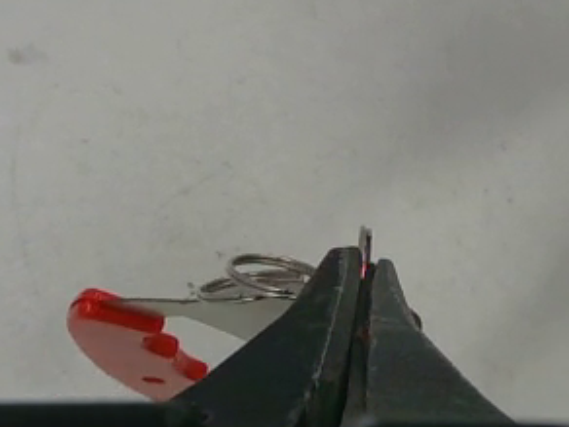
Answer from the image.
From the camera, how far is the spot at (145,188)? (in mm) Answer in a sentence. The spot at (145,188) sits 454 millimetres from the camera.
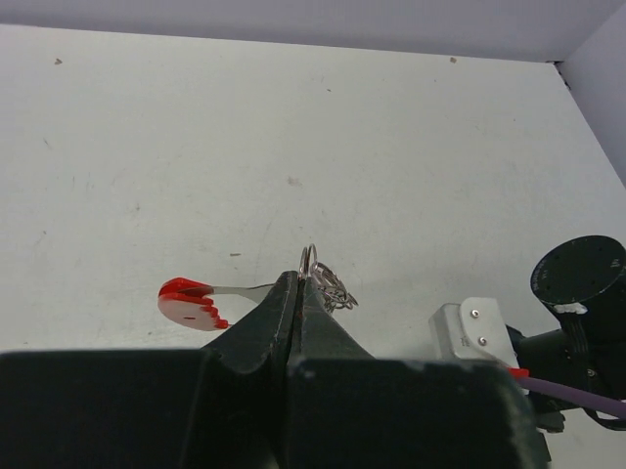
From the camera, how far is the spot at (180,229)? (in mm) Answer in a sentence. The spot at (180,229) sits 446 millimetres from the camera.
